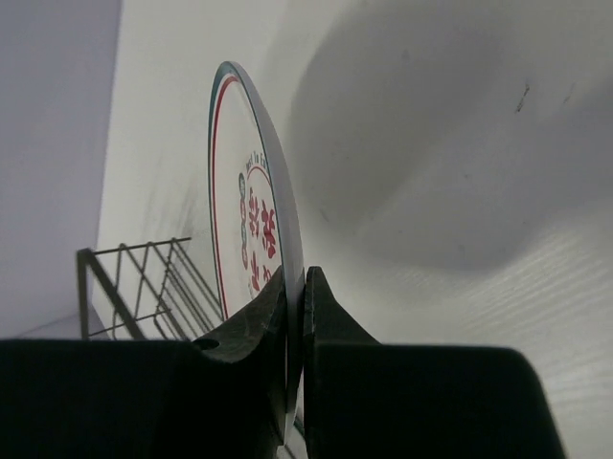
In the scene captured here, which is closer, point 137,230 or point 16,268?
point 137,230

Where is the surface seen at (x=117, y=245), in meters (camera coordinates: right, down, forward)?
(-0.335, 0.031, 0.633)

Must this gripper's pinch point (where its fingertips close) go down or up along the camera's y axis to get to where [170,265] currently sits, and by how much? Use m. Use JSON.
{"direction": "down", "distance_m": 0.032}

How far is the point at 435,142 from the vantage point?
0.198 metres

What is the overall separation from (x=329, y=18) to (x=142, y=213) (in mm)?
395

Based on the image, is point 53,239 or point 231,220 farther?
point 53,239

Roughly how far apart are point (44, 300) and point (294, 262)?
3.049 ft

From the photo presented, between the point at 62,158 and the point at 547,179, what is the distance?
0.592m

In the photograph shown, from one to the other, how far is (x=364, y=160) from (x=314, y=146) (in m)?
0.042

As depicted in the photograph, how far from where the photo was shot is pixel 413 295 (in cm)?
23.6

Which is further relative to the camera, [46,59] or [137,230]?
[137,230]

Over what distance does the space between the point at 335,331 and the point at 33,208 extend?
0.665 meters

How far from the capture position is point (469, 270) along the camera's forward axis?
0.205m

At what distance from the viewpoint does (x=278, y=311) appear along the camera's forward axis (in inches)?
3.80

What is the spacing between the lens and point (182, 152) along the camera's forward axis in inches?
15.17

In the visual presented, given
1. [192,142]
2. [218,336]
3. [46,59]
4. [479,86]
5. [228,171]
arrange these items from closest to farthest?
[218,336] < [479,86] < [228,171] < [192,142] < [46,59]

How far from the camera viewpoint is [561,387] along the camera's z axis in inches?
7.43

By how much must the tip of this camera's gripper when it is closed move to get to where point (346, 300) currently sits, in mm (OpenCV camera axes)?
(29, 36, 130)

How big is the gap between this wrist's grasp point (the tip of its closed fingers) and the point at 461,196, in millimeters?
101

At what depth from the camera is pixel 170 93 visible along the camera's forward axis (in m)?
0.368

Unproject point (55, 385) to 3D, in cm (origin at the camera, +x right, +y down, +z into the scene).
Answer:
(-2.2, 1.3, 3.1)

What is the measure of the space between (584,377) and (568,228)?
0.075 m

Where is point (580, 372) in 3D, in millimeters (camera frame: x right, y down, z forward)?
(129, 71, 180)

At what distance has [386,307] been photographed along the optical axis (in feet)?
0.834

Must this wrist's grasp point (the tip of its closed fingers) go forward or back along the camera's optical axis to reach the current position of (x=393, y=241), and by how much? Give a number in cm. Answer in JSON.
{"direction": "forward", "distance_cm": 8.5}

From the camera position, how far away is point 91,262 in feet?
1.132

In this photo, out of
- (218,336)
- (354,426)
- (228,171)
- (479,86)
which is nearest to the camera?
(354,426)
